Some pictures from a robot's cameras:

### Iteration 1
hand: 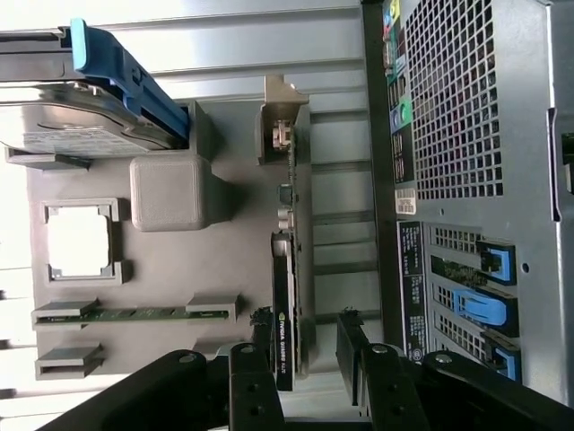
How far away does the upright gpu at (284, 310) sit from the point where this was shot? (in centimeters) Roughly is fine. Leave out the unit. 20
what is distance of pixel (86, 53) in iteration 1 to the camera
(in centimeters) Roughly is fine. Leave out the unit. 11
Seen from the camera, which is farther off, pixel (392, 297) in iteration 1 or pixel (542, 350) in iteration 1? pixel (392, 297) in iteration 1

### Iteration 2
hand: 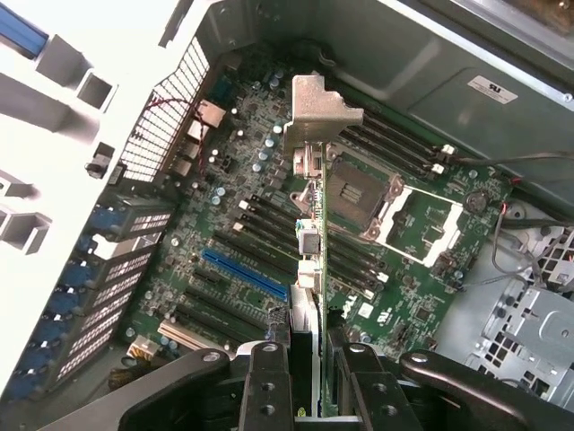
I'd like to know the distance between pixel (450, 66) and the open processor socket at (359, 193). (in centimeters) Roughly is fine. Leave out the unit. 14

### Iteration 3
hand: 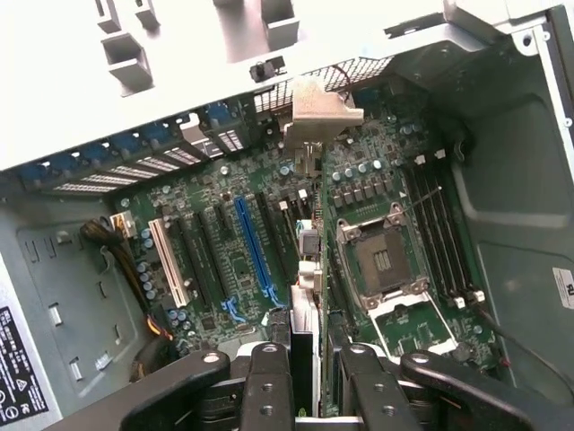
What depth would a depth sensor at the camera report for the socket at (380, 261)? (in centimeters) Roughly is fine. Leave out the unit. 35
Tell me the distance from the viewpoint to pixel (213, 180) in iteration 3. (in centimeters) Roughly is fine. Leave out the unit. 34
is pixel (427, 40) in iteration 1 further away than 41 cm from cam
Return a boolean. False
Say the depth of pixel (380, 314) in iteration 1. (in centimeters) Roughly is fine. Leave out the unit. 27
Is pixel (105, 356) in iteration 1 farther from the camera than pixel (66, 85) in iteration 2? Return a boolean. False
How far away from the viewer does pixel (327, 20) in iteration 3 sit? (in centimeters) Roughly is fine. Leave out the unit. 36
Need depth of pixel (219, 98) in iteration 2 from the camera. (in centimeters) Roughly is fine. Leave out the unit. 33
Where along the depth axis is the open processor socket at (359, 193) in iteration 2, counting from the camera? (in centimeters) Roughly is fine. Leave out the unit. 34
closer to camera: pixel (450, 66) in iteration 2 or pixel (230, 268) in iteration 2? pixel (450, 66) in iteration 2
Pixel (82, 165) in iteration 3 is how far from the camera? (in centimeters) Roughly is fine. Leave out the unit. 23
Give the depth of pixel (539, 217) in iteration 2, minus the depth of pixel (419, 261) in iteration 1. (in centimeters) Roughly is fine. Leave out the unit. 11
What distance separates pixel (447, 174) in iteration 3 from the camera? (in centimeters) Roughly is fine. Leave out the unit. 35
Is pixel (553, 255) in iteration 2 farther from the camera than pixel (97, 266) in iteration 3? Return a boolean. True
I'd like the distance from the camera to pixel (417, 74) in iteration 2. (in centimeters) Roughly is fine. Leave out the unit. 27
